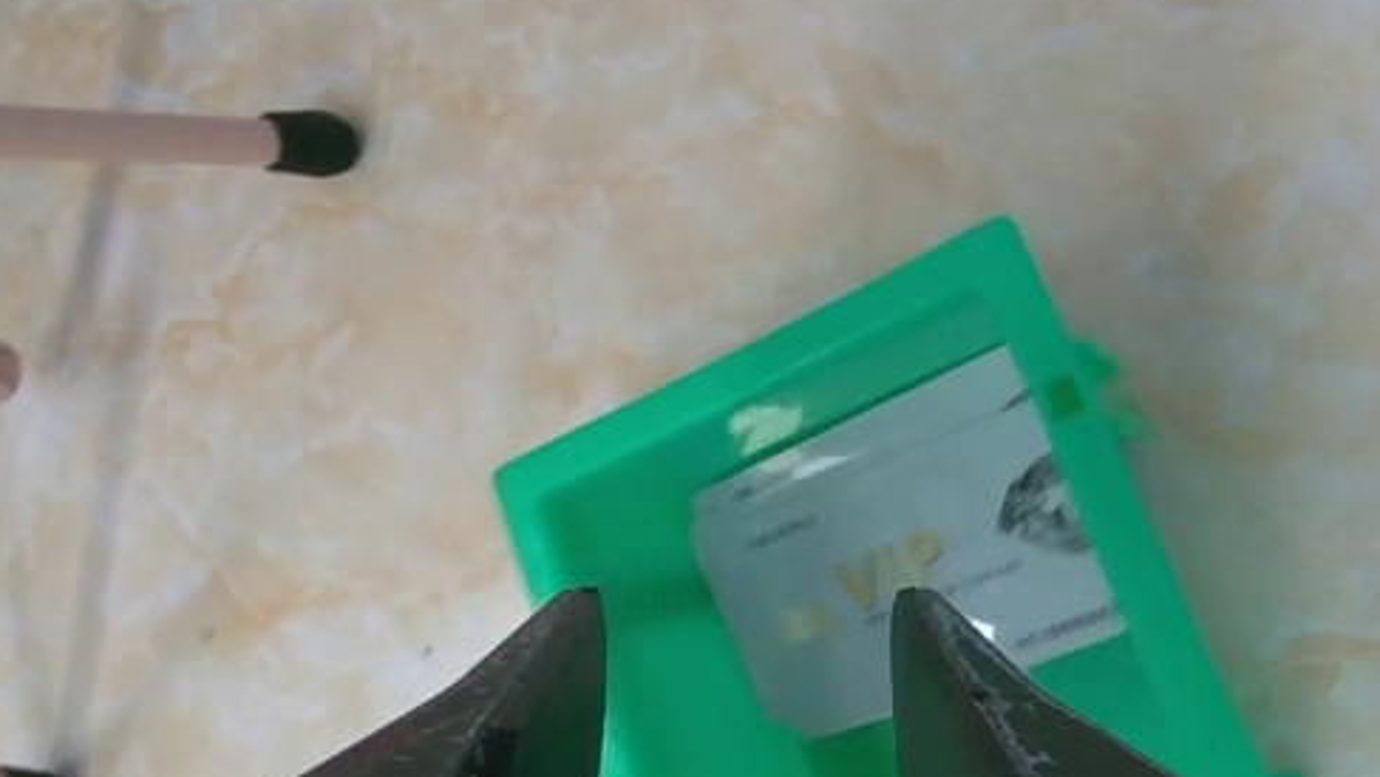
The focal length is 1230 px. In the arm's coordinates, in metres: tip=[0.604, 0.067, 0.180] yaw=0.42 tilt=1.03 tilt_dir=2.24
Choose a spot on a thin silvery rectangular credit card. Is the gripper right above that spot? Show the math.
Thin silvery rectangular credit card: at (942, 517)
Where the gripper would land: (998, 598)
Offset right in the image ≈ -0.007 m
Offset up in the image ≈ 0.018 m
Image right, in the arm's axes = (cos(yaw), sin(yaw)) = (cos(0.42), sin(0.42)) = (0.913, 0.408)
Image up, in the arm's axes = (-sin(yaw), cos(yaw)) = (-0.408, 0.913)
Move = offset right * image right + offset up * image up = -0.007 * (0.913, 0.408) + 0.018 * (-0.408, 0.913) = (-0.014, 0.014) m
Target = tip + move = (0.604, 0.067) + (-0.014, 0.014) = (0.590, 0.081) m
Distance to move = sqrt((-0.014)^2 + 0.014^2) = 0.01980 m
Lined up (within 0.02 m)? 0.01980 < 0.02, so yes
